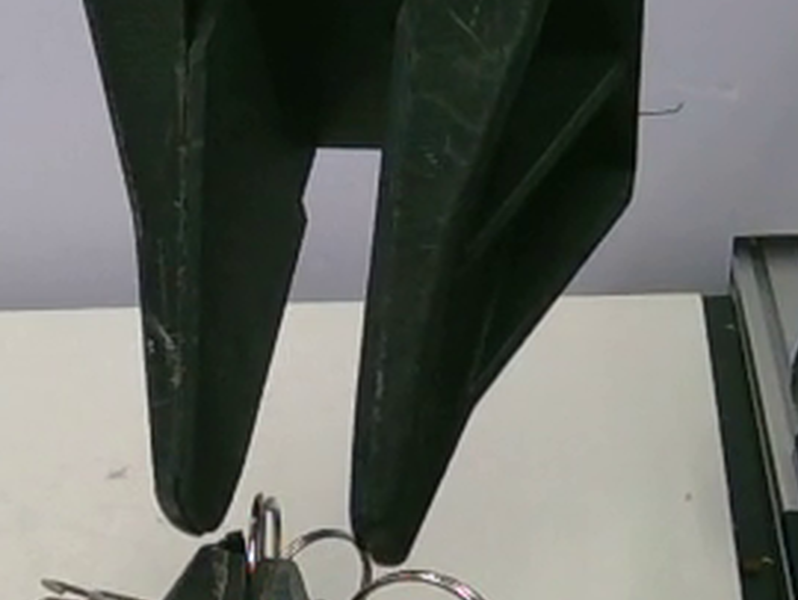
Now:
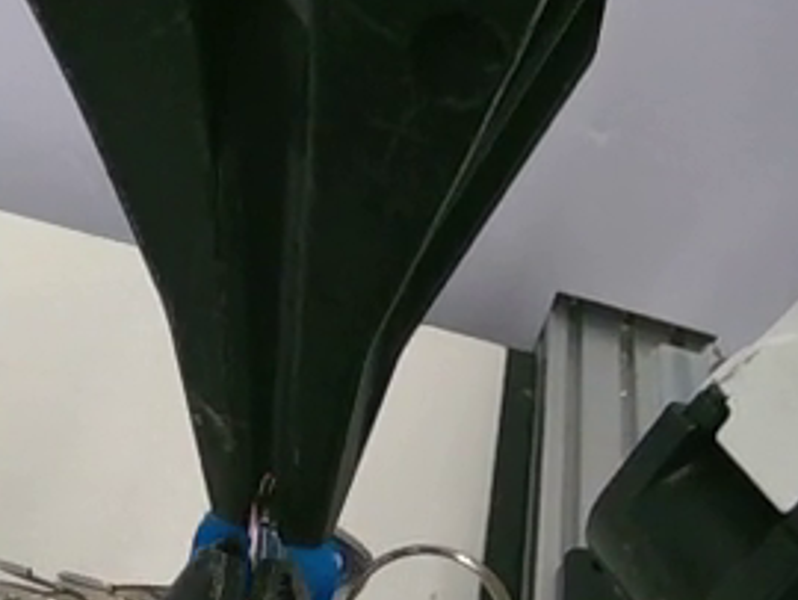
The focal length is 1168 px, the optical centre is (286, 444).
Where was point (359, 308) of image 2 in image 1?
moved
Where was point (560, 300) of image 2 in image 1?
[739, 243]
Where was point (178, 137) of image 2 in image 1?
moved
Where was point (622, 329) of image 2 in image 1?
out of view
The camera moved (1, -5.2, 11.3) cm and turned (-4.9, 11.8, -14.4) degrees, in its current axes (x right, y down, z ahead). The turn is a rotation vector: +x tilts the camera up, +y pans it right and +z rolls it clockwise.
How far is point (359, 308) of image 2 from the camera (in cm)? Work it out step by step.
In image 1: it moved, so can't triangulate
Estimated depth: about 12.0 cm
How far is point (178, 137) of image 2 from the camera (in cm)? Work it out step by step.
In image 1: it moved, so can't triangulate
Estimated depth: about 10.9 cm
